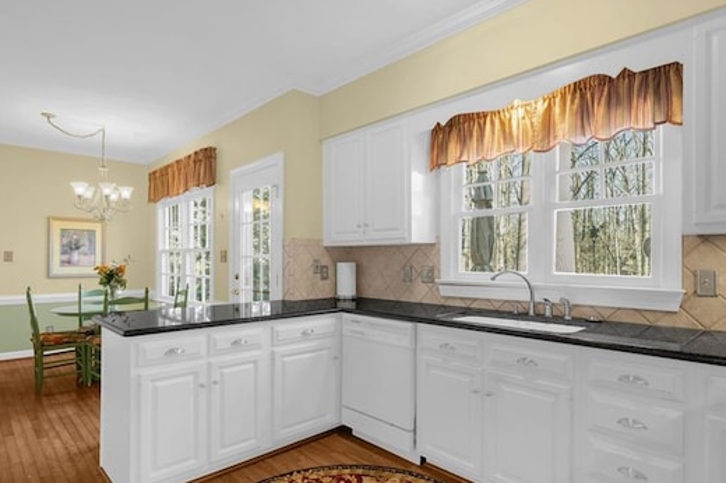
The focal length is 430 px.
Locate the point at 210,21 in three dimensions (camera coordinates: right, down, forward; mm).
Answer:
(-1017, -1456, 2942)

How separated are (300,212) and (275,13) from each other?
159 centimetres

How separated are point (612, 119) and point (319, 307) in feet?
7.25

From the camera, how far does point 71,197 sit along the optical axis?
6.08 meters

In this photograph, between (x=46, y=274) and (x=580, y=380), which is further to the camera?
(x=46, y=274)

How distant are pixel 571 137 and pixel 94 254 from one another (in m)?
6.37

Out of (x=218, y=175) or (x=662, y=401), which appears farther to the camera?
(x=218, y=175)

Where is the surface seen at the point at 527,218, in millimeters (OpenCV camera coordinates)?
(1103, -151, 2909)

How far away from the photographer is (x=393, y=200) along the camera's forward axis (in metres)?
3.32

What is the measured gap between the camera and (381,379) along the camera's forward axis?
291 cm

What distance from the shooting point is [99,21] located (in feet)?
9.64

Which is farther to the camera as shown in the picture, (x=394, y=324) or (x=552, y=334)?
(x=394, y=324)

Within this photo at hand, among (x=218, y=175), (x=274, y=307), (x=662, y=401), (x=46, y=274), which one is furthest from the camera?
(x=46, y=274)

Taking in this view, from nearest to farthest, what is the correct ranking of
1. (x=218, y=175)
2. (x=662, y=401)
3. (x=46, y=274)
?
(x=662, y=401) → (x=218, y=175) → (x=46, y=274)

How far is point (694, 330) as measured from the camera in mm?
2127

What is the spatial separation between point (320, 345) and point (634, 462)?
1985mm

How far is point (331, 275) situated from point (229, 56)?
201 centimetres

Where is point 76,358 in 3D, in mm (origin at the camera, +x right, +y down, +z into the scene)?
(-3104, 1266, 4619)

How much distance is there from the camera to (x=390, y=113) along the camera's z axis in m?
3.39

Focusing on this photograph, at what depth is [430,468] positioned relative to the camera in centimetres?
264

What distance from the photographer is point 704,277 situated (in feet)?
7.00

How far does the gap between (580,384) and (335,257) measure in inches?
98.2

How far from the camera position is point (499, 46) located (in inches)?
108
